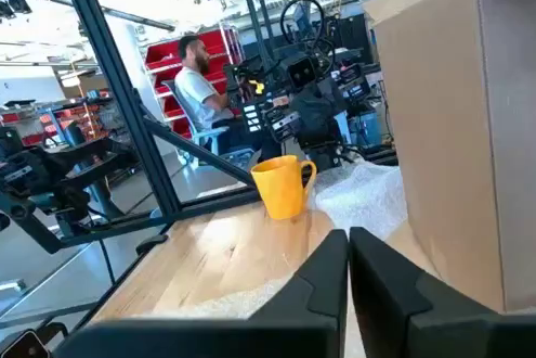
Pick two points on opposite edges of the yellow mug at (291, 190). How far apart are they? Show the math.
Real size ~ 10.9 cm
Edge pixels: (278, 157), (300, 213)
Apparent size = sqrt((300 - 278)**2 + (213 - 157)**2) = 60 px
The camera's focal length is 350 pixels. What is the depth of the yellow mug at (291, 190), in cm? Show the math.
Distance from the camera = focal length * real size / apparent size = 350 * 10.9 / 60 = 63.6 cm
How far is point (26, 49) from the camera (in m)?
3.852
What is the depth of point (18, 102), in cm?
377.0
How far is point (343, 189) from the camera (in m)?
0.632
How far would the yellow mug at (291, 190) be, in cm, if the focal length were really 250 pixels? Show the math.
Distance from the camera = focal length * real size / apparent size = 250 * 10.9 / 60 = 45.4 cm
